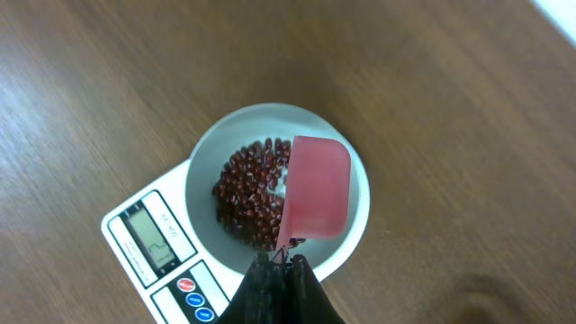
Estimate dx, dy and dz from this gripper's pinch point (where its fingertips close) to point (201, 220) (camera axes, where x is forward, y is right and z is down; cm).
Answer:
(11.0, -5.9, 0.6)

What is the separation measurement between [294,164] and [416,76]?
25.6cm

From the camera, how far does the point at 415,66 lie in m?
0.32

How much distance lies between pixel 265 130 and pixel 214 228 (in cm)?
8.5

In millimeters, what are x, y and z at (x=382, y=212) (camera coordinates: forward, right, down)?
(286, 95, 50)

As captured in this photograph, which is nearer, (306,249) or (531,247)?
(306,249)

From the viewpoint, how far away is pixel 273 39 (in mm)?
311

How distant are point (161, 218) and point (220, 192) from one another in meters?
0.06

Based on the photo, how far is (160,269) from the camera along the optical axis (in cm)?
24.9

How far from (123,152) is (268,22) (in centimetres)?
20.0

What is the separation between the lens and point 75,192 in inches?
10.72

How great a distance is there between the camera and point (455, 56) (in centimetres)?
32.1

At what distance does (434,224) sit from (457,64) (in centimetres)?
17.8

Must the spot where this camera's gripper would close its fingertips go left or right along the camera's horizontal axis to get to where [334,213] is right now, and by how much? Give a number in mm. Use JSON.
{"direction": "right", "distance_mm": 19}

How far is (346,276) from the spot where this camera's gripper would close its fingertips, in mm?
201

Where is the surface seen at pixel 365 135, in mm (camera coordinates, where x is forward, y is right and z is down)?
(299, 82, -27)

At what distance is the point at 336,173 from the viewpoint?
118mm

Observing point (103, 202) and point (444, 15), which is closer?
point (103, 202)

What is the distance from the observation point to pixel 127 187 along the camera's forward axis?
27.6 cm

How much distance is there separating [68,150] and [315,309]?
1.012ft

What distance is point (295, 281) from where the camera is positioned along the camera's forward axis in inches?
2.85

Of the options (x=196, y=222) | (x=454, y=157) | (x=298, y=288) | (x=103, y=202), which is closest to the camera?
(x=298, y=288)

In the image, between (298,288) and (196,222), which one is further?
(196,222)

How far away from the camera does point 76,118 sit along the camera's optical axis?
0.932 ft

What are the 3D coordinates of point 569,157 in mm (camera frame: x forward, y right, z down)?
(309, 302, -4)

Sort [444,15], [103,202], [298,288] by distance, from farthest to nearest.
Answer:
[444,15], [103,202], [298,288]

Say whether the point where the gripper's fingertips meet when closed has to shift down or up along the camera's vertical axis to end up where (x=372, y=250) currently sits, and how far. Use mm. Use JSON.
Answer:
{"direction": "down", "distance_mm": 50}
